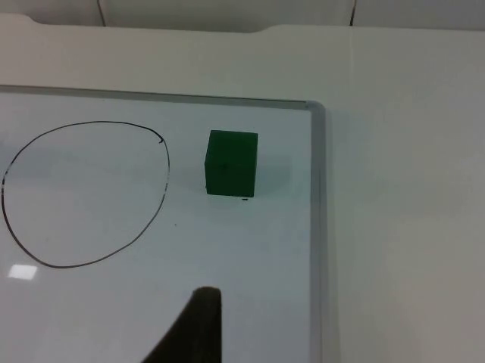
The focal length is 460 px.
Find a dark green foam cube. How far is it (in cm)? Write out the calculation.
Position in the image: (231, 155)
Opposite edges: (228, 195), (233, 132)
Size in the image = √((233 − 228)² + (195 − 132)²) = 63 px
Real size ≈ 6.7 cm
Distance from the camera = focal length × real size / size in the image = 460 × 6.7 / 63 = 48.9 cm
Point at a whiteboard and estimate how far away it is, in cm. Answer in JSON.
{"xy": [85, 188], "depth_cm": 49.9}
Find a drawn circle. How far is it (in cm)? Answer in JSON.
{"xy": [31, 188], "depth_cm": 50.0}
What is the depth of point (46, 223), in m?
0.469
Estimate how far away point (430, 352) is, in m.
0.381
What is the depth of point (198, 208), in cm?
47.9
